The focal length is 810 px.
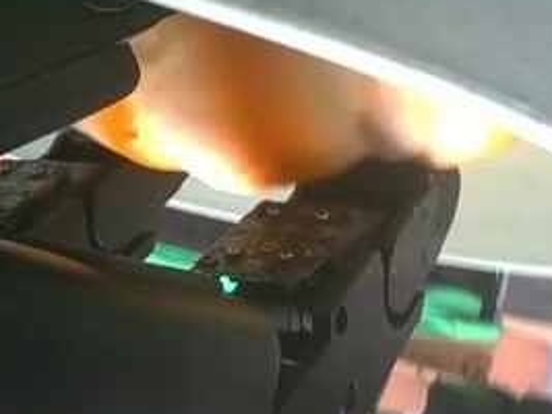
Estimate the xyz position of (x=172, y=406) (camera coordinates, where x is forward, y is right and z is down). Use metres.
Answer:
(0.091, -0.011, 0.021)

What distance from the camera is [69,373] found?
8.2 cm

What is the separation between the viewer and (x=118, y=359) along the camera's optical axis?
0.086m

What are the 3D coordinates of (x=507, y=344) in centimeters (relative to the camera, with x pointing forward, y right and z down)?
(232.1, 65.4, 38.3)

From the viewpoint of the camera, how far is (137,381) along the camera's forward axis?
0.088 metres

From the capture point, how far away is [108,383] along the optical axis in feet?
0.280

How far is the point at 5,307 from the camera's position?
3.07 inches

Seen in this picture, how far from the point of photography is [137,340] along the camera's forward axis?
0.287 feet

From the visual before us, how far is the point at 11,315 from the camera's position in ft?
0.257

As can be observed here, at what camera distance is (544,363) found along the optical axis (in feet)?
7.617

